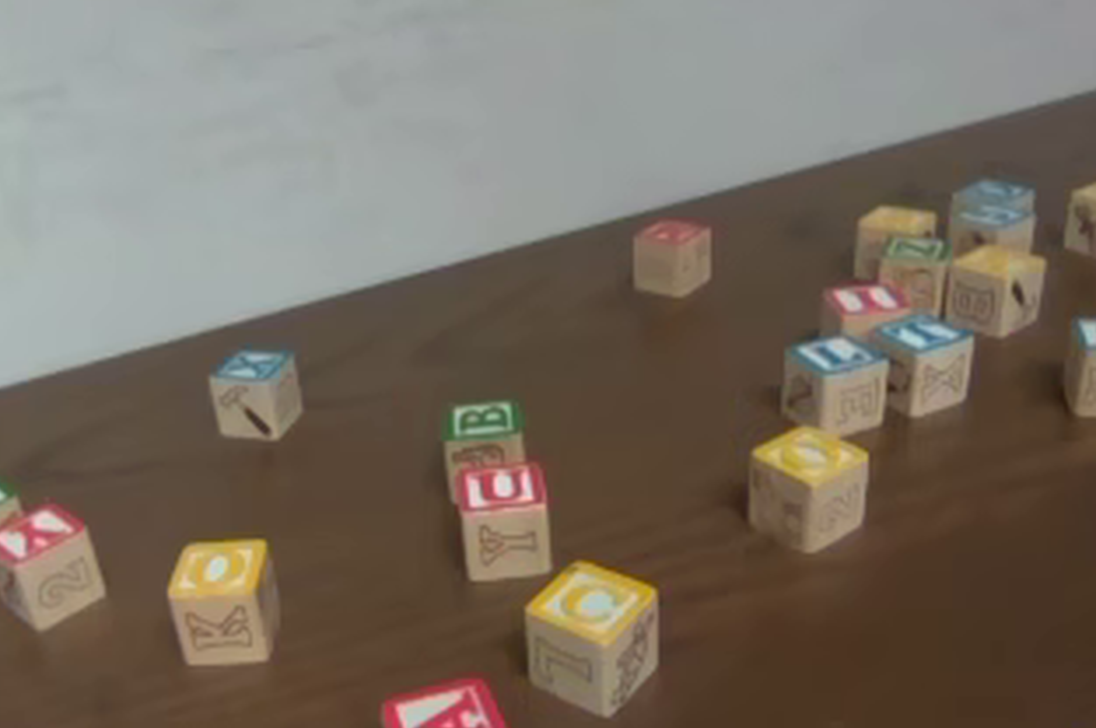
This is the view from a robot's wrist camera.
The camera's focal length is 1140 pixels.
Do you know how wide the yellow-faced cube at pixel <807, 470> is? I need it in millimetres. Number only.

37

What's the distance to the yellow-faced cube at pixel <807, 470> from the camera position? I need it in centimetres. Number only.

38.9

